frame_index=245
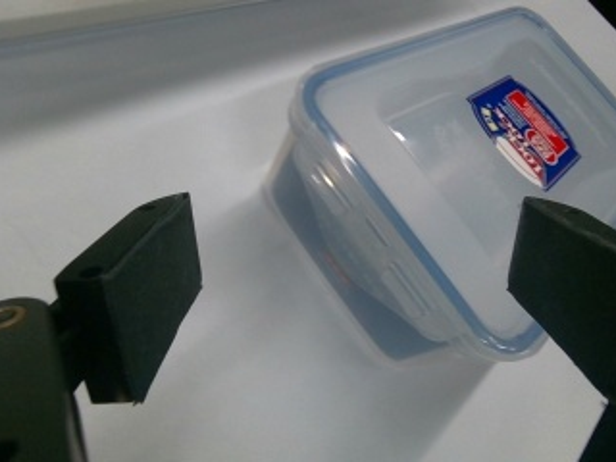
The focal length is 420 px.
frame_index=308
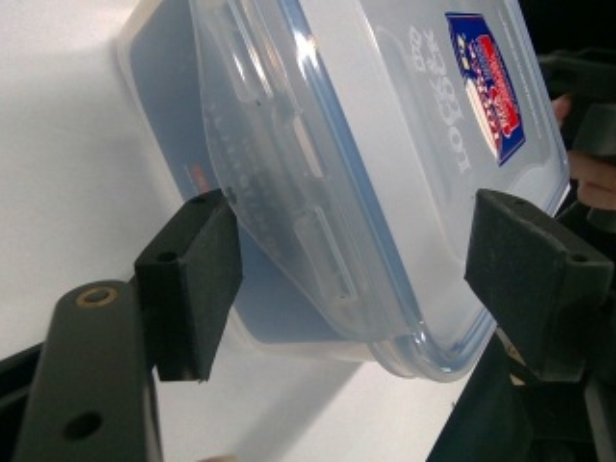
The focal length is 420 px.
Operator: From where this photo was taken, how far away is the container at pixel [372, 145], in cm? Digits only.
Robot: 7.9
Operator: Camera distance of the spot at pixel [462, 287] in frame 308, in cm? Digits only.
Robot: 9.6
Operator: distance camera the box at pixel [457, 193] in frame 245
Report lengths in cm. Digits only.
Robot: 14.7
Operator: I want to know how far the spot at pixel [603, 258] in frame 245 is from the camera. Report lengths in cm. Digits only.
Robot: 7.5
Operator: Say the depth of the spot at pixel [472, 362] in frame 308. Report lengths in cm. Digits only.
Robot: 9.1
